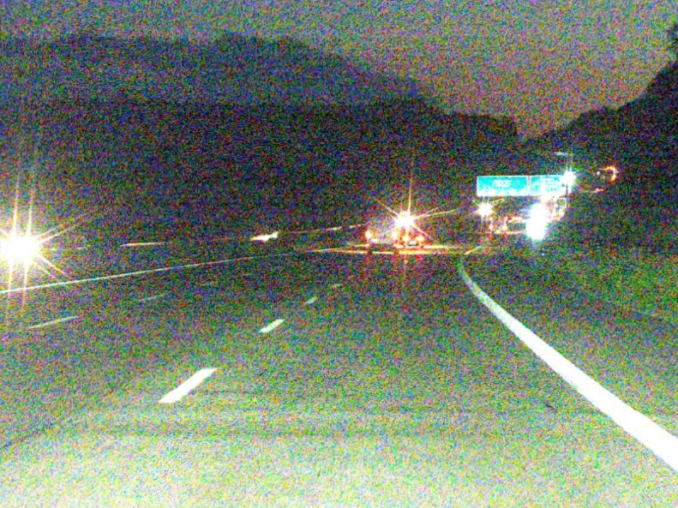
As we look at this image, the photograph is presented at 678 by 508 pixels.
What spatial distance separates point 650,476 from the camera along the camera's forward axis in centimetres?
1836

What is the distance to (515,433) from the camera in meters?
22.3

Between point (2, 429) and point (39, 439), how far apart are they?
110 centimetres

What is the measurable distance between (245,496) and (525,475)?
2.33m

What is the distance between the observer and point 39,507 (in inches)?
629

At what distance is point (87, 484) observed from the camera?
1739 cm

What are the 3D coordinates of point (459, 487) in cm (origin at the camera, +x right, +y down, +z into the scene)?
(72, 139, 1756)

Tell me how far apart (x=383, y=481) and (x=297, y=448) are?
2619mm

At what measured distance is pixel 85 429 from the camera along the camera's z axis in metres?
22.1

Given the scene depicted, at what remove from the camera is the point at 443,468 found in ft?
61.0

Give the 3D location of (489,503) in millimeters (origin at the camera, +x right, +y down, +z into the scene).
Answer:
(848, 1396, 16533)

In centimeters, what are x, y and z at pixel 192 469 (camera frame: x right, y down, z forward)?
(-91, 134, 1834)

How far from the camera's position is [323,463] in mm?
19126

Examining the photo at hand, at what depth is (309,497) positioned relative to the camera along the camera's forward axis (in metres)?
16.8

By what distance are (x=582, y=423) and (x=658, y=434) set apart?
52.2 inches

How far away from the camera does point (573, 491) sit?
1731cm
